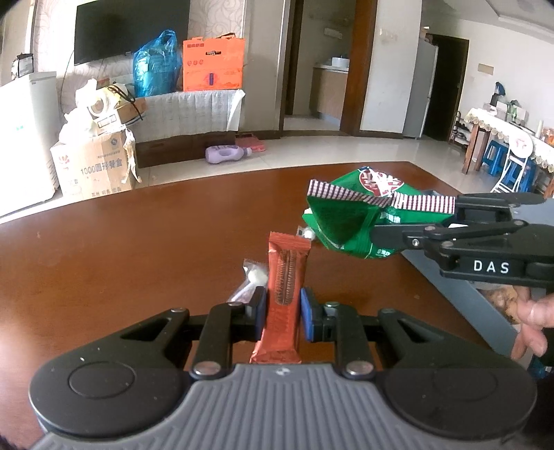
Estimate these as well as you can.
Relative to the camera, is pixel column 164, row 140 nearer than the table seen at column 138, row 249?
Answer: no
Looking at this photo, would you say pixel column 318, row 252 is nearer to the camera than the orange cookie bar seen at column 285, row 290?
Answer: no
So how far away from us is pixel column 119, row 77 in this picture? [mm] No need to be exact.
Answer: ~1454 millimeters
